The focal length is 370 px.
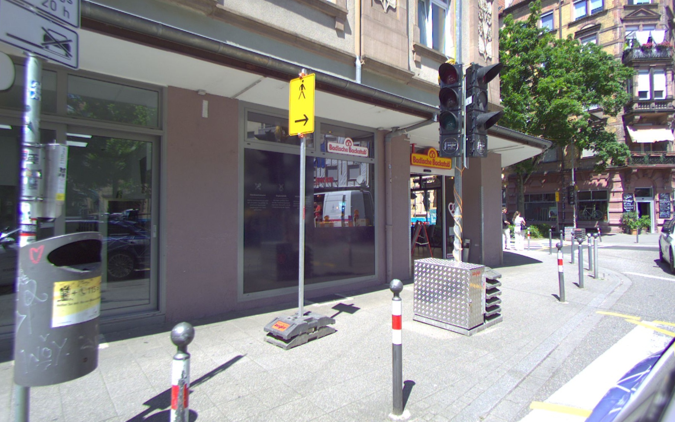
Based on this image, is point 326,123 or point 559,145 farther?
point 559,145

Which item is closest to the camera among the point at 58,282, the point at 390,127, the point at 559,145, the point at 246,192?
the point at 246,192

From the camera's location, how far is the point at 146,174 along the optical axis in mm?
4498

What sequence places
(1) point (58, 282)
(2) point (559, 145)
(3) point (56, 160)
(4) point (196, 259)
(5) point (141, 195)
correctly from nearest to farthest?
1. (5) point (141, 195)
2. (4) point (196, 259)
3. (1) point (58, 282)
4. (3) point (56, 160)
5. (2) point (559, 145)

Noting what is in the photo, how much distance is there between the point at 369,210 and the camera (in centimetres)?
696

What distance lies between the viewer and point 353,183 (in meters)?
7.12

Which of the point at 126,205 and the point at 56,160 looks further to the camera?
the point at 56,160

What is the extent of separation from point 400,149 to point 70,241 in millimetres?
7466

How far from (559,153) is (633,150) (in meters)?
6.66

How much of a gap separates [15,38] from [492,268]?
9.27 metres

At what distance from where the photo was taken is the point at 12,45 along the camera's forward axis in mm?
1904

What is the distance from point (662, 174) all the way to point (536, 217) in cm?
807

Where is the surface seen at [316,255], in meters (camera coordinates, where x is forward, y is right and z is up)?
(6.16, -0.36, -0.71)

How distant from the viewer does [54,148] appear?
893 centimetres

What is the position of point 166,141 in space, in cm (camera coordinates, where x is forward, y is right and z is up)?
(468, -220, 87)

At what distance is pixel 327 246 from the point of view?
20.6 feet

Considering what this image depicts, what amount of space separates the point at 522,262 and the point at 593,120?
58.1 ft

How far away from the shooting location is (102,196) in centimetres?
500

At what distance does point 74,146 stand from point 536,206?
1223 inches

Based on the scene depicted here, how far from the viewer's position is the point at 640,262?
10.9m

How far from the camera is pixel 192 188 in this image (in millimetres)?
4878

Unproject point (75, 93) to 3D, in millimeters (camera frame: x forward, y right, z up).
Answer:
(4908, -3579, 1545)

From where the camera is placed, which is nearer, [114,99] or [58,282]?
[114,99]
